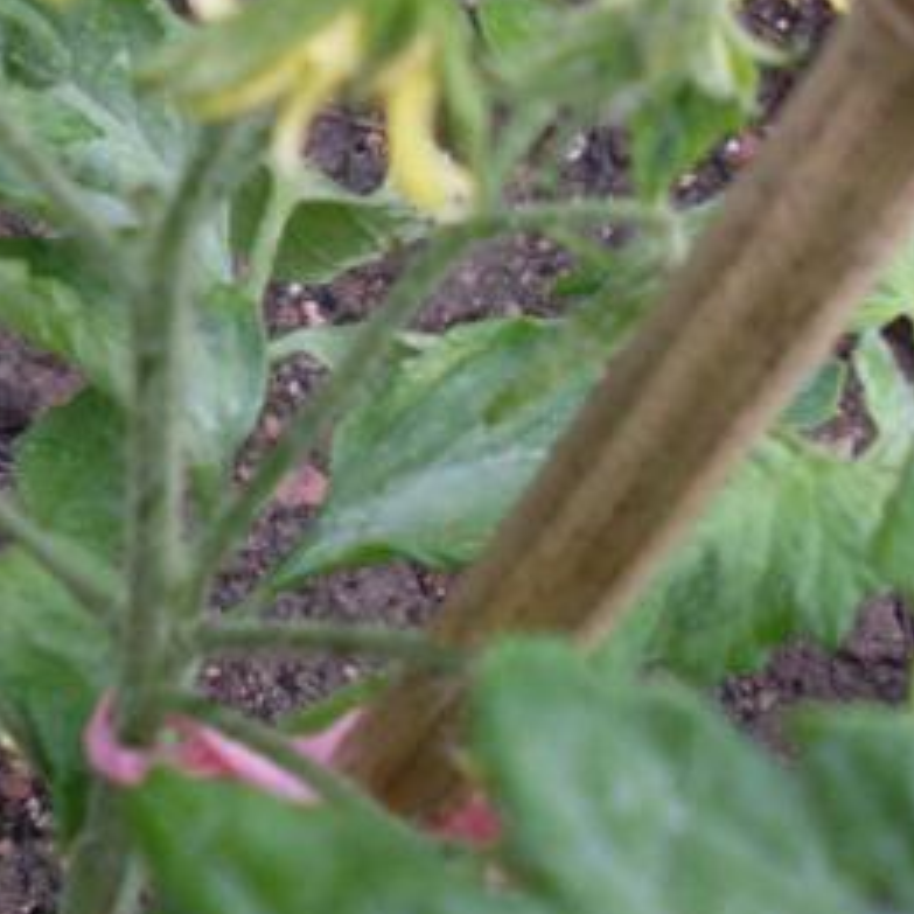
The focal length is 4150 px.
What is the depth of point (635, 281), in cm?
42.3
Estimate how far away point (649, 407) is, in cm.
41.2
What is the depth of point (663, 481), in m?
0.42
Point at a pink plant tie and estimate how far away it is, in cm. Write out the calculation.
Location: (253, 765)
Edge pixels: (85, 733), (495, 814)
Size in pixels = √((495 - 85)² + (814 - 733)²) = 418 px
Real size ≈ 4.3 cm
Depth = focal length × real size / size in pixels = 4150 × 4.3 / 418 = 42.7 cm
